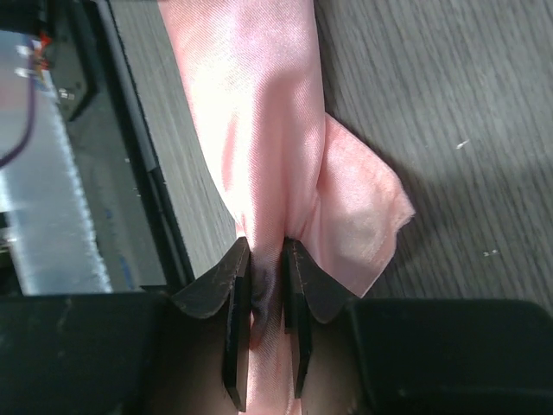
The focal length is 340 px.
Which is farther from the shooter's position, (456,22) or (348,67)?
(348,67)

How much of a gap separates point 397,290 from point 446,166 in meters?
0.05

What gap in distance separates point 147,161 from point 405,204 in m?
0.21

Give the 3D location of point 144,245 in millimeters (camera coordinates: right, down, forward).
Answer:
(-103, 30, 262)

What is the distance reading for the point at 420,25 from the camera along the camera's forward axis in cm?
10.4

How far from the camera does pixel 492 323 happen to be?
3.2cm

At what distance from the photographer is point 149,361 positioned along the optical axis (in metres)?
0.03

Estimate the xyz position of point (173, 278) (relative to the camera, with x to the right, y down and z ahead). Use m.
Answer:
(-0.078, 0.054, 0.253)

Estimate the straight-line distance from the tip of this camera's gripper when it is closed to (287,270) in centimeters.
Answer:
2.9

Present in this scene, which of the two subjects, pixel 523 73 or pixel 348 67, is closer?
pixel 523 73

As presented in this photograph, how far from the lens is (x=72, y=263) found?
0.39 m

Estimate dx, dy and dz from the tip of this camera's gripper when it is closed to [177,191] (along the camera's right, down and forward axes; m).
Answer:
(-0.061, -0.028, 0.067)

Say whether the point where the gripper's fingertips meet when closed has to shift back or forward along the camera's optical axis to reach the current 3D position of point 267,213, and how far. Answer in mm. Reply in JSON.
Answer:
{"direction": "back", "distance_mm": 28}

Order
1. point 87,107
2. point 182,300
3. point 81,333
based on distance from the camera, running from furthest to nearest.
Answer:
point 87,107 → point 182,300 → point 81,333

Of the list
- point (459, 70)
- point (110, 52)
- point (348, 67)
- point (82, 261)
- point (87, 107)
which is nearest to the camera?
point (459, 70)

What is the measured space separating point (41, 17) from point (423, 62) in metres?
0.31

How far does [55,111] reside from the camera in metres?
0.33

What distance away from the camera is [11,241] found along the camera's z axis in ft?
2.05

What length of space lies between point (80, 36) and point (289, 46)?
22.7 cm

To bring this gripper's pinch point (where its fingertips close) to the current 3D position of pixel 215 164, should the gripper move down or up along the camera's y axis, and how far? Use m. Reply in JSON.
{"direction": "up", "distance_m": 0.035}

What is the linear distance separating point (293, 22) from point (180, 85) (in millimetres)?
96

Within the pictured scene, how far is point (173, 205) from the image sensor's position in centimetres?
22.3

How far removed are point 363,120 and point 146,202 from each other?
0.19 m

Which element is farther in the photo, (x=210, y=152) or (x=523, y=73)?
(x=210, y=152)

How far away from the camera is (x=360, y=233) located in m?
0.13

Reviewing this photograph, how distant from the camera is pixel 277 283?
125 millimetres

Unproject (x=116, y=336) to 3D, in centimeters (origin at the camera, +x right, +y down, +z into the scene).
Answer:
(-1.5, 1.2, 3.2)
